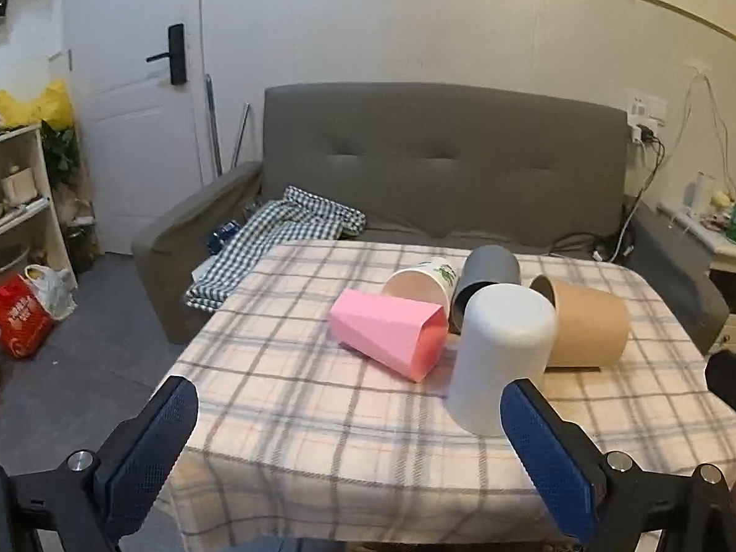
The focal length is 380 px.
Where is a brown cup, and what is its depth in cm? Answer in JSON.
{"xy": [593, 318], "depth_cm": 27.6}
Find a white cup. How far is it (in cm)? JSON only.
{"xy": [428, 281], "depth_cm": 34.8}
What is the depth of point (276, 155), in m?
1.171
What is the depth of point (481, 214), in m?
1.046
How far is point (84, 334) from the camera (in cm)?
119.1
